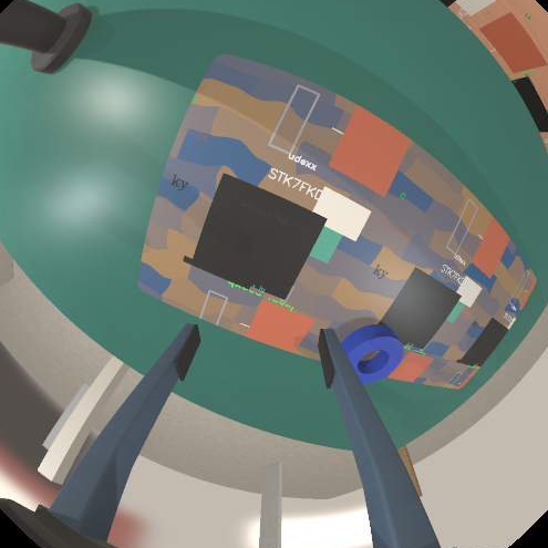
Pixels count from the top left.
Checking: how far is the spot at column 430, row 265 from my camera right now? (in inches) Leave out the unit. 6.7
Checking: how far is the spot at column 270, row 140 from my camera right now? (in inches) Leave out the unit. 5.4
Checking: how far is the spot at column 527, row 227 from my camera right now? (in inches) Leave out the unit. 5.9
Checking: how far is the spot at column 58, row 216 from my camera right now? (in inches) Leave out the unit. 6.3
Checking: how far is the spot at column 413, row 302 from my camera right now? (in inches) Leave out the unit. 7.3
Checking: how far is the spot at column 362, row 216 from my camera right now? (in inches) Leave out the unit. 6.2
